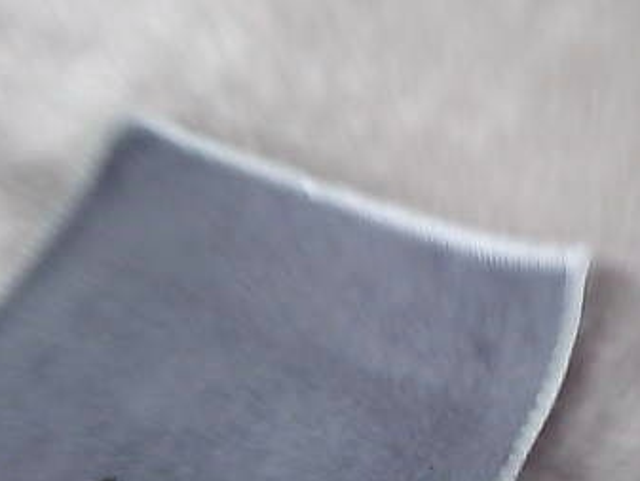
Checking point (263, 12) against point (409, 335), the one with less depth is point (409, 335).
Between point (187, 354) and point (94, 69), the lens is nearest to point (187, 354).
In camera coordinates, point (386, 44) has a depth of 358 mm.
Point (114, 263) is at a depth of 346 mm.
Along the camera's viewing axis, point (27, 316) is 348 mm out.
